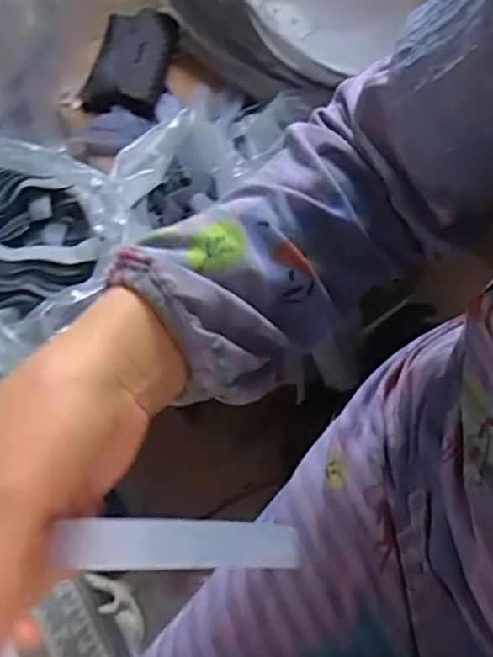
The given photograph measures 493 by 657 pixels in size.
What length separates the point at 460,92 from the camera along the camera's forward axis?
29.9 centimetres

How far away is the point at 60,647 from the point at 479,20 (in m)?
0.348

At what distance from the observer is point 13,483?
222 millimetres

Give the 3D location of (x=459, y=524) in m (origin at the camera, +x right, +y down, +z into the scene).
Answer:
(0.130, 0.119, 0.393)

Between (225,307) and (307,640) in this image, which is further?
(307,640)

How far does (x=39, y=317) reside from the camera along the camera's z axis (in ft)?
1.957

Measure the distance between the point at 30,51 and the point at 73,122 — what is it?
21.2 centimetres

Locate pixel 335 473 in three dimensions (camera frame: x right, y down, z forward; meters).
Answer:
(0.067, 0.109, 0.487)

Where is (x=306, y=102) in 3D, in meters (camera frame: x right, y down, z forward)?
(0.080, -0.301, 0.850)

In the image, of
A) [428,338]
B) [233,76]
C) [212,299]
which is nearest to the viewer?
[212,299]

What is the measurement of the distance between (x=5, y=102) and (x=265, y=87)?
1.265ft

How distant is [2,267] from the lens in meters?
0.668

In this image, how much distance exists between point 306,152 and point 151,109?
79.9cm

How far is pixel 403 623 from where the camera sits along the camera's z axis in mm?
436

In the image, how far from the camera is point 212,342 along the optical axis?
11.43 inches

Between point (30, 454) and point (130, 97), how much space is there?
937 millimetres

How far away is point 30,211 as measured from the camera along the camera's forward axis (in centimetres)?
69.7

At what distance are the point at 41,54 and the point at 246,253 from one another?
71.1 centimetres

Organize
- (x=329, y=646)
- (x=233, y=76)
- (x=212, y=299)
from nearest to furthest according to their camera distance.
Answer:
1. (x=212, y=299)
2. (x=329, y=646)
3. (x=233, y=76)

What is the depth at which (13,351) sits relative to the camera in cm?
56.4

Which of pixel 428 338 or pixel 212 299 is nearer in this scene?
pixel 212 299

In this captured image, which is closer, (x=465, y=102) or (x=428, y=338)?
(x=465, y=102)

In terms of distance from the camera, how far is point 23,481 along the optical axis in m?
0.223
